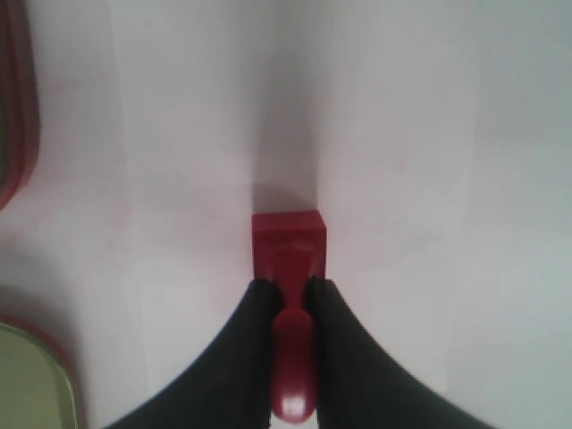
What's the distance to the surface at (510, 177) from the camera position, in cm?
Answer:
13.1 cm
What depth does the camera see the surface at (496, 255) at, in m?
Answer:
0.138 m
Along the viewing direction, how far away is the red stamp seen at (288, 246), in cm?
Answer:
11.6 cm
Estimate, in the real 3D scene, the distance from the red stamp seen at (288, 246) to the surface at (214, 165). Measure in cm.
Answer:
2.9 cm
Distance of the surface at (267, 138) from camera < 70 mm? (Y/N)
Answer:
N
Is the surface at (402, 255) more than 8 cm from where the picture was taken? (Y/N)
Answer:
Y
